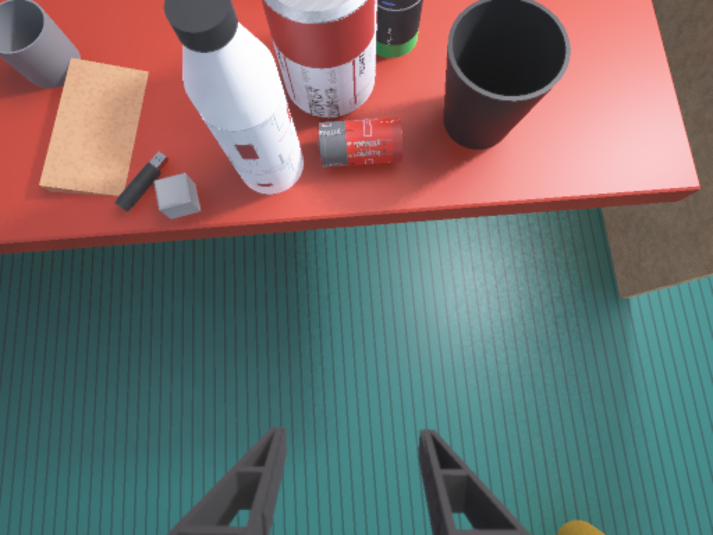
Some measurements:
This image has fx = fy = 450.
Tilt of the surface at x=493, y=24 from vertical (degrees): 8
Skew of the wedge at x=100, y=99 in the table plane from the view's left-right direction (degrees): 86
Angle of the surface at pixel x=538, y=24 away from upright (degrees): 8
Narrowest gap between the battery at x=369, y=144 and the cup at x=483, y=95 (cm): 3.5
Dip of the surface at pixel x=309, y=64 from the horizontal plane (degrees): 90
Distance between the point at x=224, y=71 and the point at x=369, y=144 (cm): 12.8
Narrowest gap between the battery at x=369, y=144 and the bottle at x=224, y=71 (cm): 1.4
